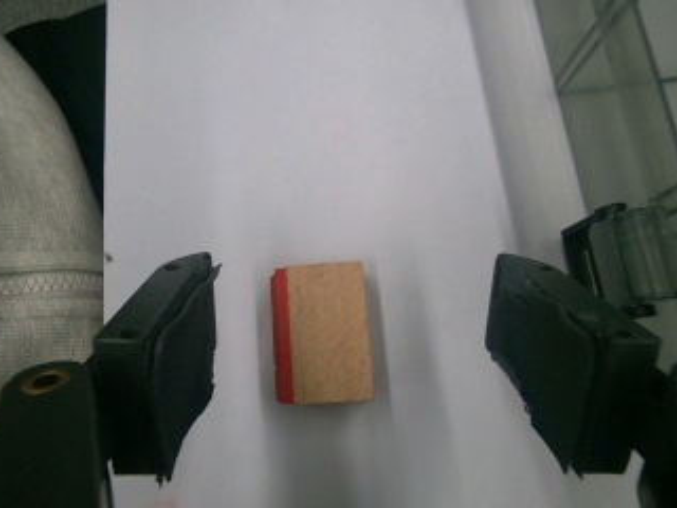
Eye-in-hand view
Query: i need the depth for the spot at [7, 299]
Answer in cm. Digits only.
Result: 16.6
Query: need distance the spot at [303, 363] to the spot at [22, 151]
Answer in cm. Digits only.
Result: 17.3
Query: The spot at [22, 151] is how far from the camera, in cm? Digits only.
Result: 19.7
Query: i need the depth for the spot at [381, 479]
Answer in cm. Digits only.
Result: 12.6
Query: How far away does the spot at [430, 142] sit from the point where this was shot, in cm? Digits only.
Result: 14.5
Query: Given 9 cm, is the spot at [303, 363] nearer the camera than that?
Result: no
